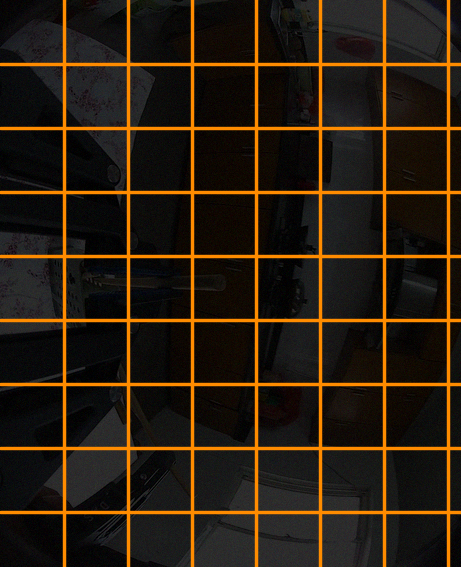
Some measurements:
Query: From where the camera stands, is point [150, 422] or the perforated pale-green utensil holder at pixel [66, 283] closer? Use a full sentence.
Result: Weighing point [150, 422] against the perforated pale-green utensil holder at pixel [66, 283] for camera distance, the nearer is the perforated pale-green utensil holder at pixel [66, 283].
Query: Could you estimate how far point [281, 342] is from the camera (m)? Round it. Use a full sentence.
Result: Along the camera's viewing axis, point [281, 342] is 1.9 m out.
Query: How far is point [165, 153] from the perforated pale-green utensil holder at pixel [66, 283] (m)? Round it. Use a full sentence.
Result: A string stretched from point [165, 153] to the perforated pale-green utensil holder at pixel [66, 283] would measure 1.3 m.
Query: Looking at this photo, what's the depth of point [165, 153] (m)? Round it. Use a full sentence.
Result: Seen from the camera, point [165, 153] lies at a depth of 1.2 m.
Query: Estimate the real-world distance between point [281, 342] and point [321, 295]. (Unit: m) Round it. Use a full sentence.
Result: A straight line from point [281, 342] to point [321, 295] would be 0.6 m long.
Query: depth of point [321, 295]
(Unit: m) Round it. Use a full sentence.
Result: Point [321, 295] is at a depth of 1.7 m.
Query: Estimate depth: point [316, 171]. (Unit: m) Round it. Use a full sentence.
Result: Seen from the camera, point [316, 171] lies at a depth of 1.5 m.
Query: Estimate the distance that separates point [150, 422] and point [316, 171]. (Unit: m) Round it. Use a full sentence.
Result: From point [150, 422] to point [316, 171] it is 2.6 m.
